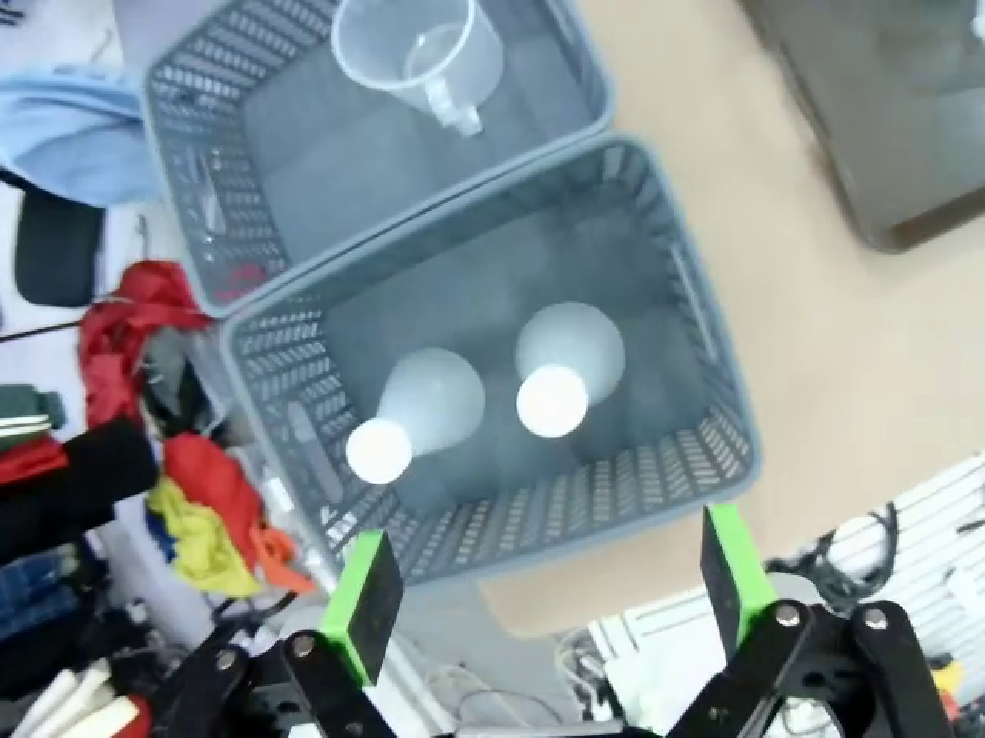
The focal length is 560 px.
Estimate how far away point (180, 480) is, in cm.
137.5
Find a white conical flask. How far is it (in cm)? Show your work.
Location: (433, 403)
Edge pixels: (381, 398), (453, 445)
Size in pixels = √((453 - 381)² + (445 - 398)²) = 86 px
Actual size ≈ 6.3 cm
Depth = focal length × actual size / size in pixels = 560 × 6.3 / 86 = 41.0 cm
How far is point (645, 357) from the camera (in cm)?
42.4
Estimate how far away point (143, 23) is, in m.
1.375
